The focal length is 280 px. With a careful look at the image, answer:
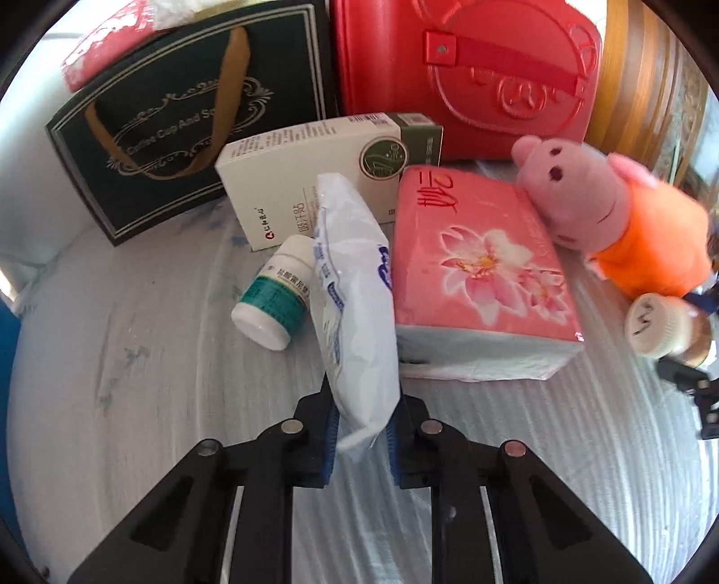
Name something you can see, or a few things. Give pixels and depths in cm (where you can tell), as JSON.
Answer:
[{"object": "red bear suitcase", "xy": [468, 72]}, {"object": "black gift bag", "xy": [180, 117], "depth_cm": 15.2}, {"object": "white medicine box", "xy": [312, 174]}, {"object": "white wipes pack", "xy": [355, 306], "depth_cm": 8.2}, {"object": "small green-labelled pill bottle", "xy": [277, 297], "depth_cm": 12.9}, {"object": "pink tissue pack", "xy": [481, 274], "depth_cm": 10.2}]

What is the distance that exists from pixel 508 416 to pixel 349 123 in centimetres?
19.0

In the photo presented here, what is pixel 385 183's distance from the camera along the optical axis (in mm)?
165

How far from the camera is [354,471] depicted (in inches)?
4.35

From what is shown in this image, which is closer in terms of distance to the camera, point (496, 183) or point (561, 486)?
point (561, 486)

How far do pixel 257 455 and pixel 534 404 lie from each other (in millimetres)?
135

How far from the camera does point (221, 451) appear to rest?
0.065 metres

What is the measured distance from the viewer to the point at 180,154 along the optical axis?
0.178m

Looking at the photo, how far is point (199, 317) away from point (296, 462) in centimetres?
13.3

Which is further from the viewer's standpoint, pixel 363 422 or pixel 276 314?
pixel 276 314

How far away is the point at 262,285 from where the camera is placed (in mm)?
131

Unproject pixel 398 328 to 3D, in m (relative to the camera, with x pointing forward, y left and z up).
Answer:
(0.096, -0.014, -0.009)

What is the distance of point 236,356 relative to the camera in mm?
145

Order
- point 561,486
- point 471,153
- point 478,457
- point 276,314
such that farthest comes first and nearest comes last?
point 471,153 > point 276,314 > point 478,457 > point 561,486

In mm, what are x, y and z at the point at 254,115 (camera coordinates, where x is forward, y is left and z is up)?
(181, 88, 160)

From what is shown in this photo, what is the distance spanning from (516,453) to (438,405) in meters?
0.064

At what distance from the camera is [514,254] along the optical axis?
10.8 cm

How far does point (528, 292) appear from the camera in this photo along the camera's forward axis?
0.318 ft
